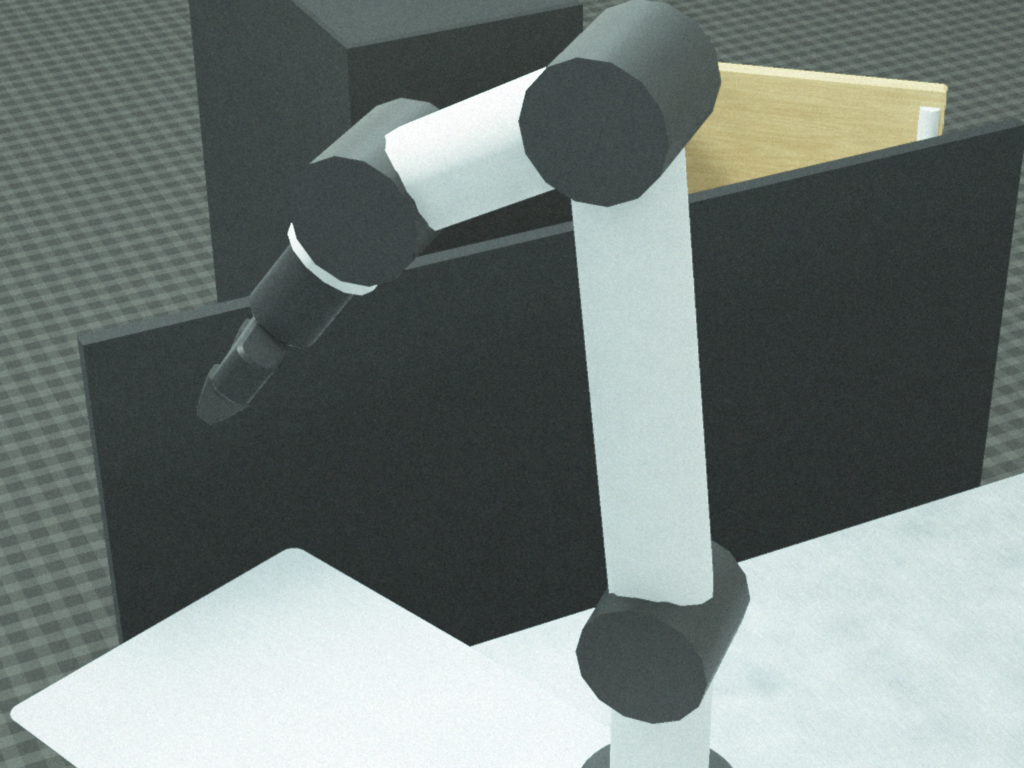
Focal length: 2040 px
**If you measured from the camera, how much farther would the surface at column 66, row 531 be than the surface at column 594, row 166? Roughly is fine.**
213 cm

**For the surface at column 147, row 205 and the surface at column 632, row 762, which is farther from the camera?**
The surface at column 147, row 205

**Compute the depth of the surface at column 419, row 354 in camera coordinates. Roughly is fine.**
209 cm

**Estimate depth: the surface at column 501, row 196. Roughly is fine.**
140 cm

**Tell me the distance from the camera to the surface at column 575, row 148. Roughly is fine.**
131 cm

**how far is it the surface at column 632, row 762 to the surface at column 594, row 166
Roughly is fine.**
51 cm

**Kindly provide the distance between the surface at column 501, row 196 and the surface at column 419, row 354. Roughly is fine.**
71 cm

